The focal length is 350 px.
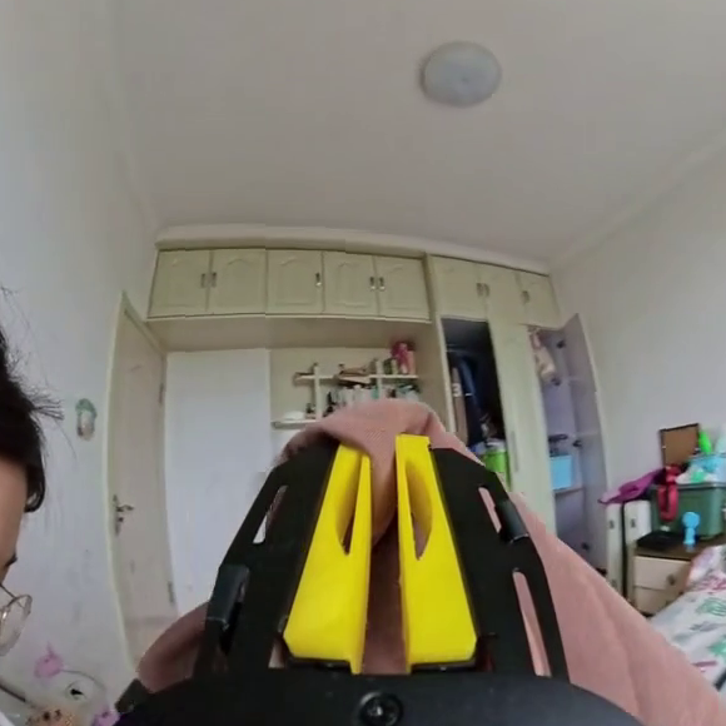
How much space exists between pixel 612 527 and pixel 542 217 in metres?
2.940

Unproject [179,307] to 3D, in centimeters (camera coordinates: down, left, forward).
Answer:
(-59.2, 175.6, 318.0)

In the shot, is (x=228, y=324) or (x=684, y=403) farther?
(x=228, y=324)

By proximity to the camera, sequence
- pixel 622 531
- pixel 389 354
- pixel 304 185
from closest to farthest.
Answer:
pixel 622 531 → pixel 304 185 → pixel 389 354

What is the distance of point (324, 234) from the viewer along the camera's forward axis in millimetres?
3490

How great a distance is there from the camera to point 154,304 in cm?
313.6

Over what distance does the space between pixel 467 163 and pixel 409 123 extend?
0.615 m

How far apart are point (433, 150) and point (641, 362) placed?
2.602 meters

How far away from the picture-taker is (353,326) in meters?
3.629

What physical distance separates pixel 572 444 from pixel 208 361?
416.0 centimetres

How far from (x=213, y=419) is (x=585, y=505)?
4.098 m

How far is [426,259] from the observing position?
3.735 m

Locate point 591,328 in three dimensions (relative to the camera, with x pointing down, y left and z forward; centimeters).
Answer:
(-47.1, -244.7, 336.3)

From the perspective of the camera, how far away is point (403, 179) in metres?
2.894

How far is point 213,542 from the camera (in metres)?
3.037

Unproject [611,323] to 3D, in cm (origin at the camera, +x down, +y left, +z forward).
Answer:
(-51.4, -250.9, 308.9)

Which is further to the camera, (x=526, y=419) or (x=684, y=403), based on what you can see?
(x=526, y=419)

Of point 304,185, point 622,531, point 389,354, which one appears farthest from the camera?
point 389,354

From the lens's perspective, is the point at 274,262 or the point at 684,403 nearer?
the point at 684,403

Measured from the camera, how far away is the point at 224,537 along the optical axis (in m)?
2.999

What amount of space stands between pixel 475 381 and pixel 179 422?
3101 mm

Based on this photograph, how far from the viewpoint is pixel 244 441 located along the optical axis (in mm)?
3489

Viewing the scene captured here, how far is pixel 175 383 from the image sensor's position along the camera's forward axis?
3579 mm
